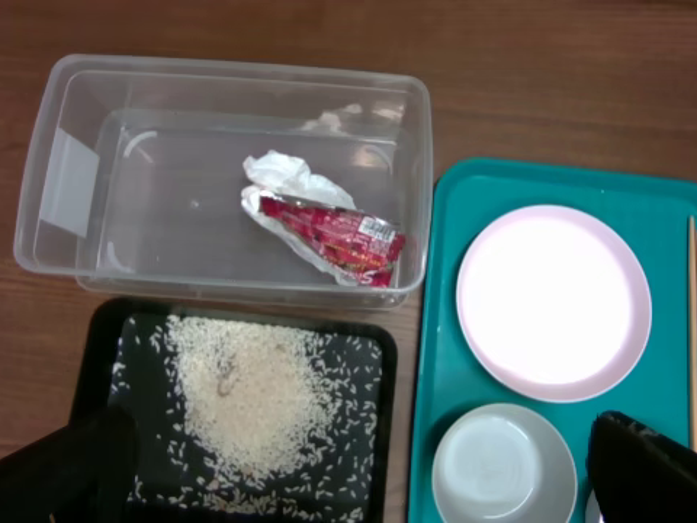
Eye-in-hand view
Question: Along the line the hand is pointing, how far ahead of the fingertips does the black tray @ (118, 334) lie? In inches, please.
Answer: Approximately 11.6 in

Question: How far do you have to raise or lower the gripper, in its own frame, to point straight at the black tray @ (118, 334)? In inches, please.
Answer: 7.2 in down

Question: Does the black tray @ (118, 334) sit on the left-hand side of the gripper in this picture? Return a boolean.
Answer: True

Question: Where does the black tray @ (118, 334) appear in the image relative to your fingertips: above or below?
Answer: Above

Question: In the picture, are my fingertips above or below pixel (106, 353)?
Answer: Below

